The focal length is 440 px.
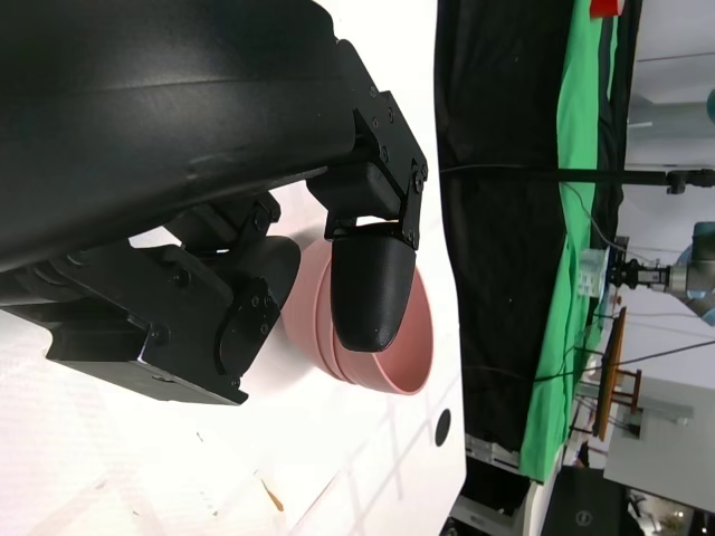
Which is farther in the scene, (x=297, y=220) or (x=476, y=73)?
(x=476, y=73)

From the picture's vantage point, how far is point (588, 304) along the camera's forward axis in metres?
1.19

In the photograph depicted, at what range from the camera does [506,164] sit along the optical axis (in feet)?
2.89

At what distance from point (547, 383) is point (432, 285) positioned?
586 mm

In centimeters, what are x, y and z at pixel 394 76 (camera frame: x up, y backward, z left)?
(19.6, -45.1, -3.2)

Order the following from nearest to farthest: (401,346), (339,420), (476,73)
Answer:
(401,346) → (339,420) → (476,73)

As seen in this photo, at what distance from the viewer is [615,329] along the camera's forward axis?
48.75 inches

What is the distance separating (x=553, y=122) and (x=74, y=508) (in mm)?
877

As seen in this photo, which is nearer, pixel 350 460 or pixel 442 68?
pixel 350 460

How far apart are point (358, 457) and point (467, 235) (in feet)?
1.99

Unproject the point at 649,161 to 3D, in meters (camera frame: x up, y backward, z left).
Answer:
(0.441, -1.809, -1.179)

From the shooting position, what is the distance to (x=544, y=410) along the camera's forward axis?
1.04m

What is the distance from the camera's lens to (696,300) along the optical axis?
1276 millimetres

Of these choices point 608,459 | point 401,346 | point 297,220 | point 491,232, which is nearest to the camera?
point 297,220

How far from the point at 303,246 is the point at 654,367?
2.14 meters

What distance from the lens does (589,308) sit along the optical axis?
1.22 metres

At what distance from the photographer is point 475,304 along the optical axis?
1.02 meters

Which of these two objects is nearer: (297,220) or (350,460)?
(297,220)

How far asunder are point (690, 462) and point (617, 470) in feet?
0.70

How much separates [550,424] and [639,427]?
657 millimetres

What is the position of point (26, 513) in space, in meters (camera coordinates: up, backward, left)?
(-0.119, -0.212, 0.163)

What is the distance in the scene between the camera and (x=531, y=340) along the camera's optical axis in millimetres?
987

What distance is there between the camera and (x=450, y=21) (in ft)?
2.69
